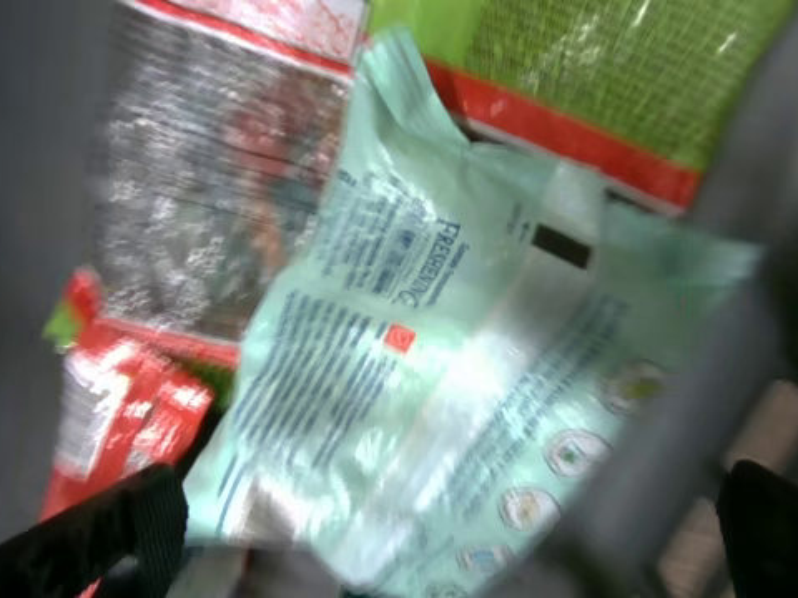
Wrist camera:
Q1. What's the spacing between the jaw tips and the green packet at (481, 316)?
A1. 59 mm.

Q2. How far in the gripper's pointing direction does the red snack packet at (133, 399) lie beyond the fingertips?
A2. 66 mm.

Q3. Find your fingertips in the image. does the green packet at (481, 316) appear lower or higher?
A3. Higher.

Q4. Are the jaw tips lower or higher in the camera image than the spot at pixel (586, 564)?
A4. Higher.

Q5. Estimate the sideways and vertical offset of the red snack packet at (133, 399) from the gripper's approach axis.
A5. 100 mm left, 29 mm down.

